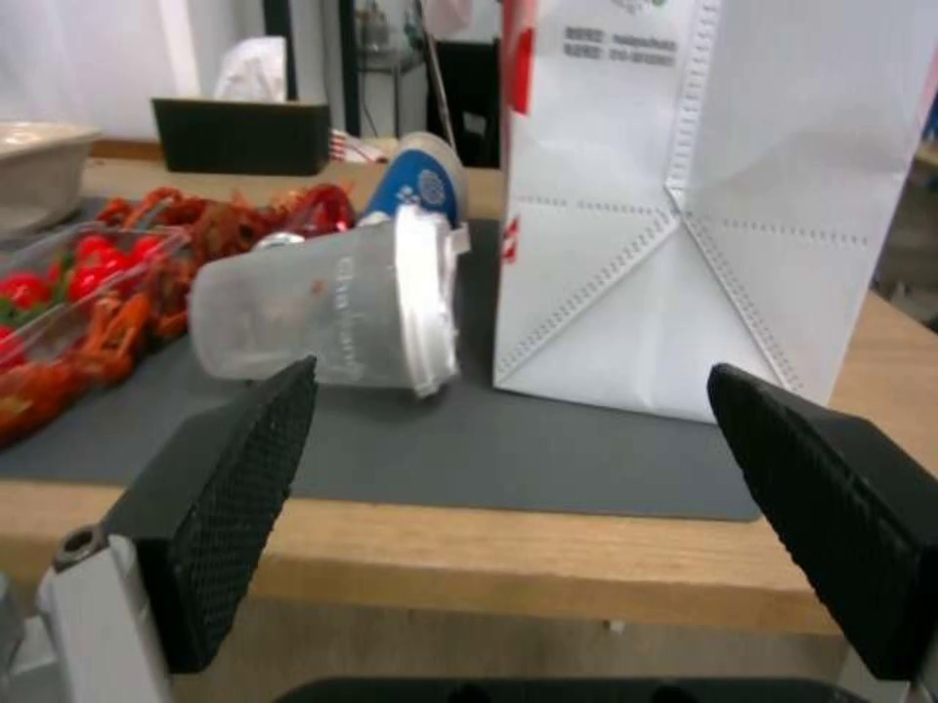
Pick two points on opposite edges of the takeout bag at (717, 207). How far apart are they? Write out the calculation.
Real size ≈ 19.4 cm
Endpoints: (506, 201), (893, 213)
Size in pixels = √((893 − 506)² + (213 − 201)²) = 387 px
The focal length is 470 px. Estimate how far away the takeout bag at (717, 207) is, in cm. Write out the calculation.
Distance from the camera = focal length × real size ÷ size in pixels = 470 × 19.4 ÷ 387 = 23.6 cm
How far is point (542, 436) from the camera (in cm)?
28.1
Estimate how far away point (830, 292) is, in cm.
25.0
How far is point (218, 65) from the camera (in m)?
0.83
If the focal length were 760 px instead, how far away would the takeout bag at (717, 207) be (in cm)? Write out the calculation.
Distance from the camera = focal length × real size ÷ size in pixels = 760 × 19.4 ÷ 387 = 38.1 cm
